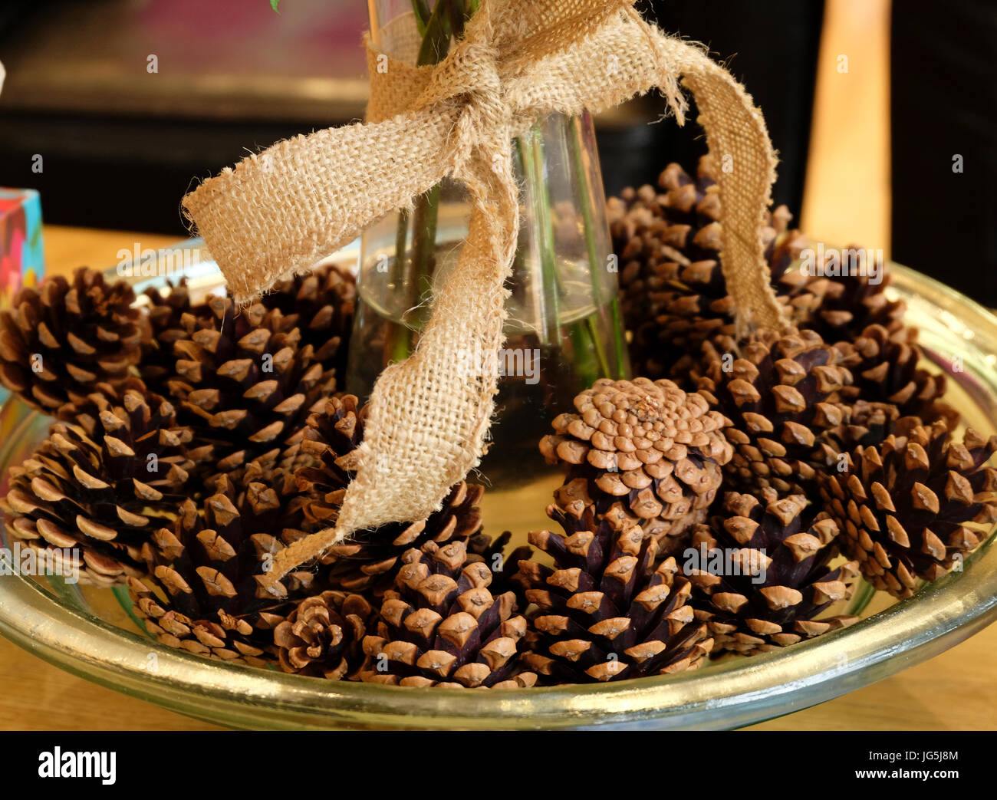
### Need the ribbon tail seen at (434, 385)'s length. Answer in mm. Leave out the unit.
170

### Confirm or deny: the ribbon tail seen at (434, 385) is wider than 20 millimetres. (Y/N)
Y

